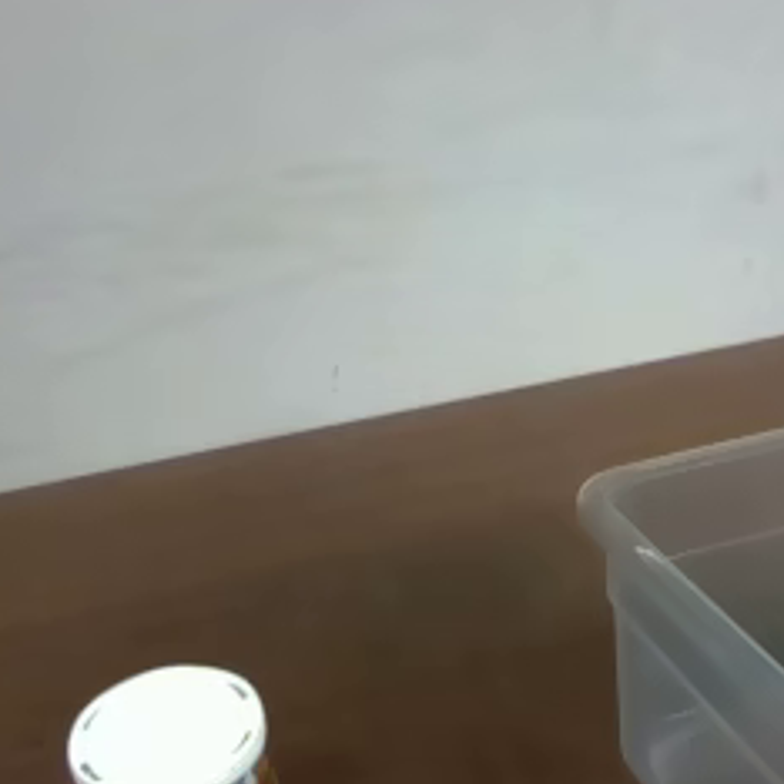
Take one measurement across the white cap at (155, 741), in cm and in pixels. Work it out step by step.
Actual span ≈ 3.2 cm
Endpoints: (73, 762), (261, 715)
Apparent span = √((261 - 73)² + (762 - 715)²) = 194 px
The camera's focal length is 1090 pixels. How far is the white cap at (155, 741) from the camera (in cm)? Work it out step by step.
Depth = focal length · actual span / apparent span = 1090 · 3.2 / 194 = 18.0 cm
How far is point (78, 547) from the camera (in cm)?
54.6
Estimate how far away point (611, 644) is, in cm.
42.6
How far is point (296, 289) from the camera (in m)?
0.605
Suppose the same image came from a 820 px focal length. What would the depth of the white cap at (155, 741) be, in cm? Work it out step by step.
Depth = focal length · actual span / apparent span = 820 · 3.2 / 194 = 13.5 cm
